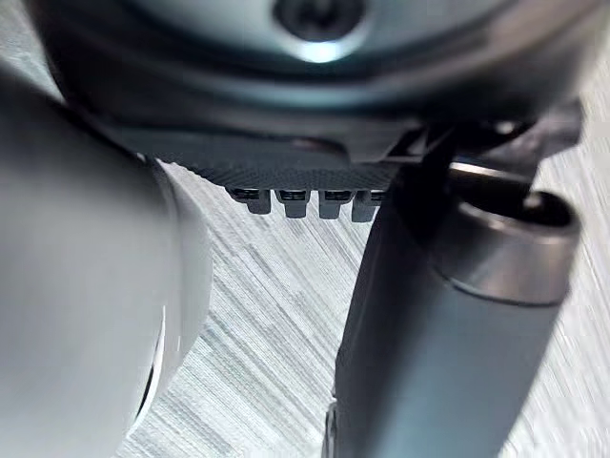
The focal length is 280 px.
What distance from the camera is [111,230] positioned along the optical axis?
3.41 inches

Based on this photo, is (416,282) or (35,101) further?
(35,101)

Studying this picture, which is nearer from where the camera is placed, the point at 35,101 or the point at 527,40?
the point at 527,40

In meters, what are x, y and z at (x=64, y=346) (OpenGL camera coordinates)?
(-0.065, -0.026, -0.072)

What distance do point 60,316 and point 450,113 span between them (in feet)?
0.32

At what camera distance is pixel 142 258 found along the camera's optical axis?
10.2 centimetres

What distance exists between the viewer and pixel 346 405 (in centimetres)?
6.9

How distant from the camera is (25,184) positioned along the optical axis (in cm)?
6.3

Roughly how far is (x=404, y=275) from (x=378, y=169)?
0.02 meters

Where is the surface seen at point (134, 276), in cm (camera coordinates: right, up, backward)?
(-6.4, -1.1, -9.9)

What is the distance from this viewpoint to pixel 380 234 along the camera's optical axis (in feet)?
0.19

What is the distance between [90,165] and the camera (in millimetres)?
81

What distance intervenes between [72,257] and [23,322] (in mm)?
19

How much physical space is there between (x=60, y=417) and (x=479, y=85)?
121 mm

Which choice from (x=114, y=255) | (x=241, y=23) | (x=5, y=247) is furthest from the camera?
(x=114, y=255)

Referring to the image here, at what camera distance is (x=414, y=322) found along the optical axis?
0.05 meters

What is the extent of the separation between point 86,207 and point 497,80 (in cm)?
9.9

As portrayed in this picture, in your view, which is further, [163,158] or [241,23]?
[163,158]

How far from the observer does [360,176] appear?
2.46 inches

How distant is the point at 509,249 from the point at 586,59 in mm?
45

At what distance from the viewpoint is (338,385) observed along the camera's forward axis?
0.245 ft

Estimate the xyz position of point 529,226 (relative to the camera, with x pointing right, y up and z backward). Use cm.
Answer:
(3.1, 0.3, -4.2)

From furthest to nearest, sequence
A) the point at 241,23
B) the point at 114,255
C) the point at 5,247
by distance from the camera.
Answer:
the point at 114,255
the point at 5,247
the point at 241,23
